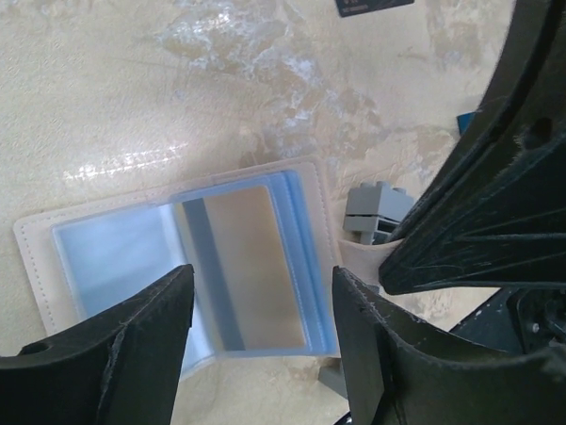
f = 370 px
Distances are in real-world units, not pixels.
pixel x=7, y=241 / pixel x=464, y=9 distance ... 15.3 inches
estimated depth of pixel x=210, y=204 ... 7.2 inches
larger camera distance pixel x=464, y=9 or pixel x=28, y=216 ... pixel x=464, y=9
